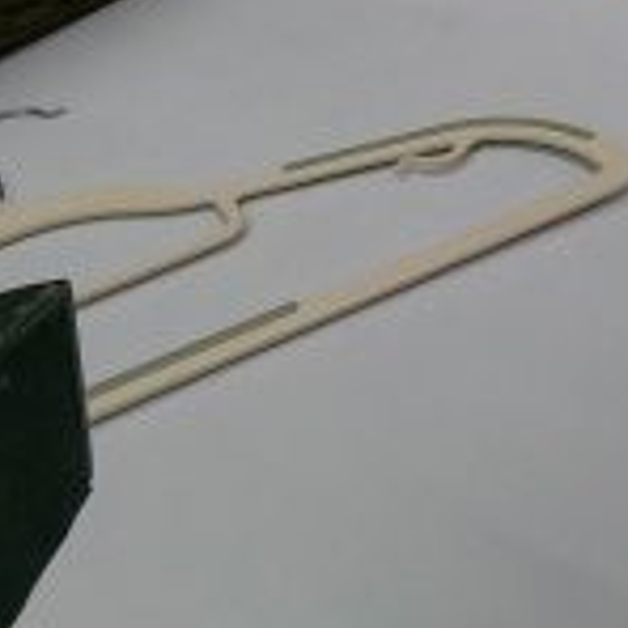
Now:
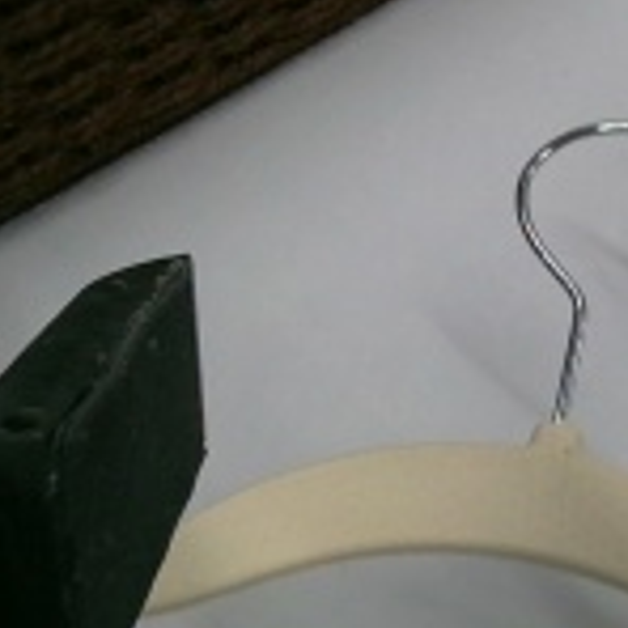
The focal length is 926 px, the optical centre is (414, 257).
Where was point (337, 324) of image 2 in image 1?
[30, 168]
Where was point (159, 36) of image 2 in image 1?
out of view
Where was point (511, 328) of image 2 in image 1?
[132, 157]
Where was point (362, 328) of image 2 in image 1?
[45, 168]
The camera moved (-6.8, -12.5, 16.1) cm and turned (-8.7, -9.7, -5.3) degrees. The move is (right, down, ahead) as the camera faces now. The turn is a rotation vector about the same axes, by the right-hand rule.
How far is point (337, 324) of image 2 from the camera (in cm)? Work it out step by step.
In image 1: (30, 168)
Lens distortion: small
Corrected for the turn = (30, 168) rotated by (8.7, 9.7, 5.3) degrees = (211, 4)
Shift in y = 4 - 324 = -320 px
Pixels from centre = 4 - 257 = -253 px
Depth = (focal length × move down - pixels from centre × move ahead) / shift = (926 × (-12.5) - (-253) × 16.1) / (-320) = (-11575 - (-4073.3)) / (-320) = -7501.7 / (-320) = 23.4 cm
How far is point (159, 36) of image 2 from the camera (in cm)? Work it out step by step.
In image 1: out of view, so can't triangulate
Depth by eye ≈ 26.6 cm
